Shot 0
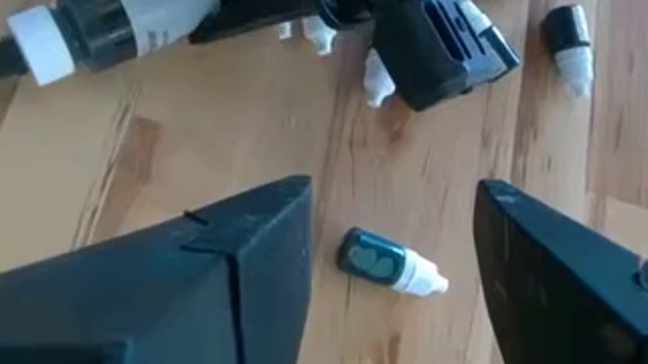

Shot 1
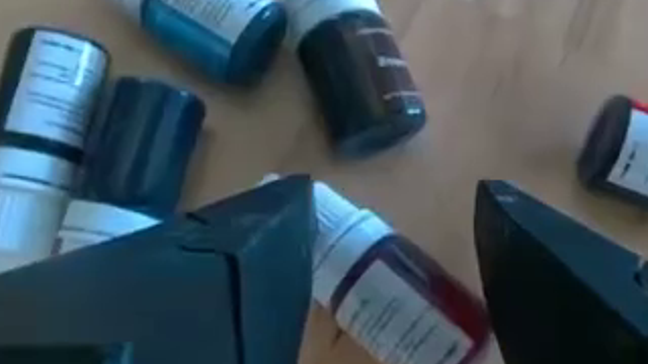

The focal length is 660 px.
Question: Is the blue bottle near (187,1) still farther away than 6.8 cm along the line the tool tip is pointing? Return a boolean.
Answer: false

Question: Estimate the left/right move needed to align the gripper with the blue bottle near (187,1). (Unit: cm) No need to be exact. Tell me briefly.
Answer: Close to 4 cm left.

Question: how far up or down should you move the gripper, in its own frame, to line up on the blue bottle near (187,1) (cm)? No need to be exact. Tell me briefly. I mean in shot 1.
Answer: 3 cm up.

